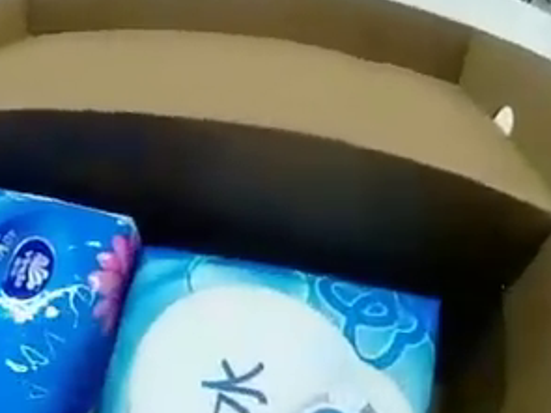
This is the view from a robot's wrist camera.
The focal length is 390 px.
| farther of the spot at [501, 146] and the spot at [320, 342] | the spot at [501, 146] |
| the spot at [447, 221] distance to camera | 9.5 cm |
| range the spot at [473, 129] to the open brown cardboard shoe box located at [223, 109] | 9.1 cm |
